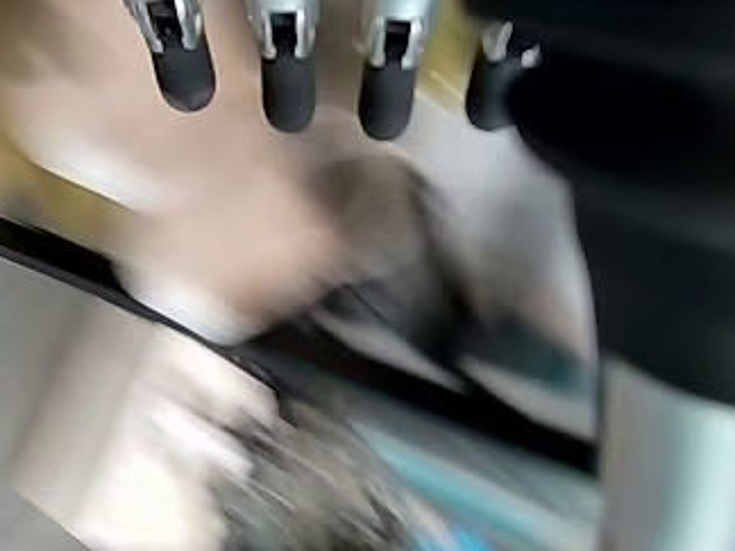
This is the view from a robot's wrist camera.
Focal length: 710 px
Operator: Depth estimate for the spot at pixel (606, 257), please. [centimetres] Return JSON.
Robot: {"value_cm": 10.6}
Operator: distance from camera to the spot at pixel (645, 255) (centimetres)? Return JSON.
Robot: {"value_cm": 9.8}
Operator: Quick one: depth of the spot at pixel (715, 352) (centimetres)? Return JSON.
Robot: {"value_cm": 10.4}
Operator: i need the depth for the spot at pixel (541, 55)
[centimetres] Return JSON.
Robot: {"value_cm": 9.1}
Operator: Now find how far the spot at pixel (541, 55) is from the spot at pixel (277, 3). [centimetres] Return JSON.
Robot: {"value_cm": 11.4}
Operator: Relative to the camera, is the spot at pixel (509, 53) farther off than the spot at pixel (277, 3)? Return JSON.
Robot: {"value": false}
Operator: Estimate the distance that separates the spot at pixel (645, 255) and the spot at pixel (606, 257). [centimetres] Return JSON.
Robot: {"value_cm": 0.8}
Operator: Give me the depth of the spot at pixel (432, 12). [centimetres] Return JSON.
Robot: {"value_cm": 17.1}
